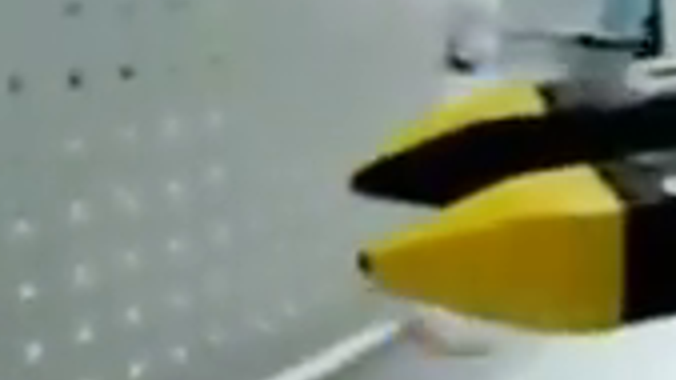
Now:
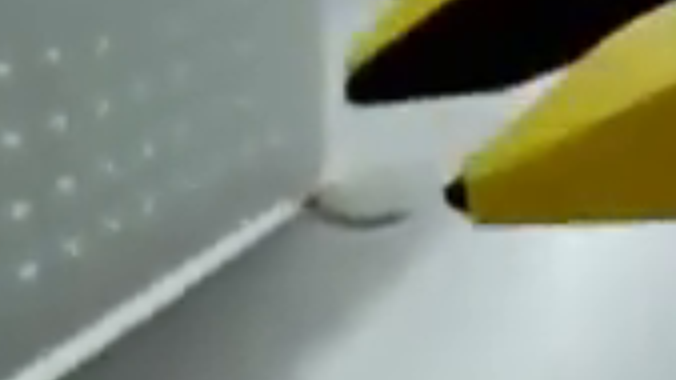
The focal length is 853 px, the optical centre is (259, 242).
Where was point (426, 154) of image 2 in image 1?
hidden
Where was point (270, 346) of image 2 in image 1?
out of view
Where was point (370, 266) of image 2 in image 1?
out of view
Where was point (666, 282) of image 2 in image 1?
out of view
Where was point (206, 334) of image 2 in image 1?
out of view
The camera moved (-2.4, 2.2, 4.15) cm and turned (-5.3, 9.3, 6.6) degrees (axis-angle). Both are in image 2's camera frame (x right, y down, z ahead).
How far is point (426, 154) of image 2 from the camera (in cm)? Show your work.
Same point in image 1: hidden, so can't triangulate
Depth by eye ≈ 58.2 cm
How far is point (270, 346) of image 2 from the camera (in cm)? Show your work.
Same point in image 1: out of view, so can't triangulate
Depth by eye ≈ 35.5 cm
